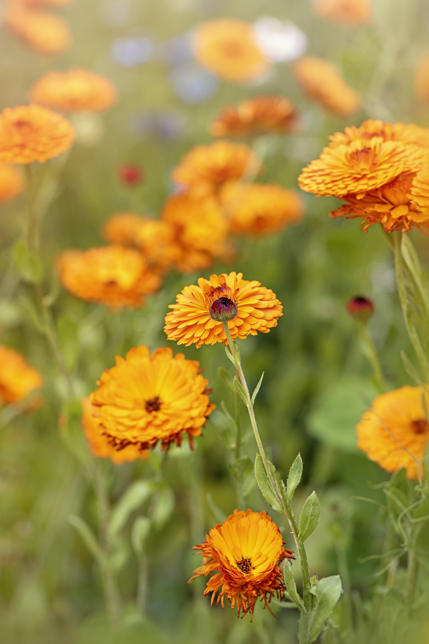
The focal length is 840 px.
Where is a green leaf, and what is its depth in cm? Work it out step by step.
Location: (267, 483)
Endpoints: (256, 454), (277, 511)
Apparent size = √((277 - 256)² + (511 - 454)²) = 61 px
Physical size ≈ 2.9 cm
Depth = focal length · physical size / apparent size = 840 · 2.9 / 61 = 39.9 cm
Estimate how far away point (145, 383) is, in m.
0.460
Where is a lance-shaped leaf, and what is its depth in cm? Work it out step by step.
Location: (309, 517)
Endpoints: (303, 541), (315, 492)
Apparent size = √((315 - 303)² + (541 - 492)²) = 50 px
Physical size ≈ 2.4 cm
Depth = focal length · physical size / apparent size = 840 · 2.4 / 50 = 40.3 cm
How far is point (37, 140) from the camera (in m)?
0.515
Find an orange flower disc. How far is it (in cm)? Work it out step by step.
Location: (152, 400)
Endpoints: (98, 409), (206, 390)
Apparent size = √((206 - 98)² + (409 - 390)²) = 110 px
Physical size ≈ 5.8 cm
Depth = focal length · physical size / apparent size = 840 · 5.8 / 110 = 44.3 cm
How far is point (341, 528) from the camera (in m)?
0.542
